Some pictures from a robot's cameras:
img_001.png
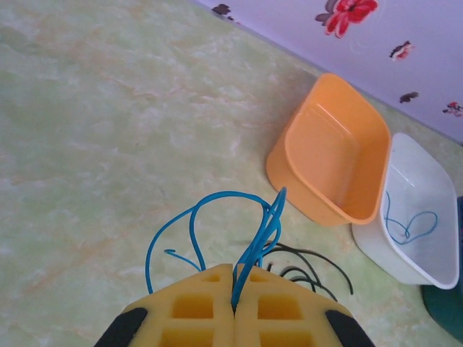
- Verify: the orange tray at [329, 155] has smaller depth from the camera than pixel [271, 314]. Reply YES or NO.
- NO
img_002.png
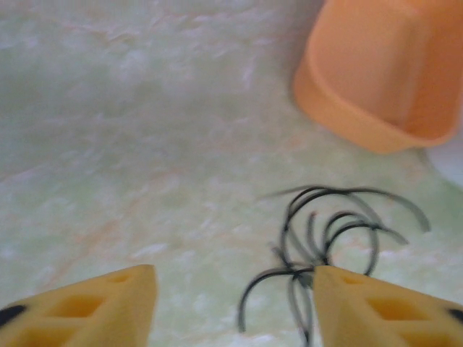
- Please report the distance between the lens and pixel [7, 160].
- 9.3 in
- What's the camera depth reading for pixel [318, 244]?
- 10.9 in
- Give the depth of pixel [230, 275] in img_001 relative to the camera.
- 3.0 in
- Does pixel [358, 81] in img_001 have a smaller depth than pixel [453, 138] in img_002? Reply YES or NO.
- NO
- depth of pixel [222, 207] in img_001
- 13.6 in
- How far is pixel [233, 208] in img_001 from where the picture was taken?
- 13.9 in
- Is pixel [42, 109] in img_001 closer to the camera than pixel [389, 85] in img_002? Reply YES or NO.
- YES
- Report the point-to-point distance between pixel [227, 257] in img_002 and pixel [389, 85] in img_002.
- 10.9 in
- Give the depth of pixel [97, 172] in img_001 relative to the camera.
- 11.6 in
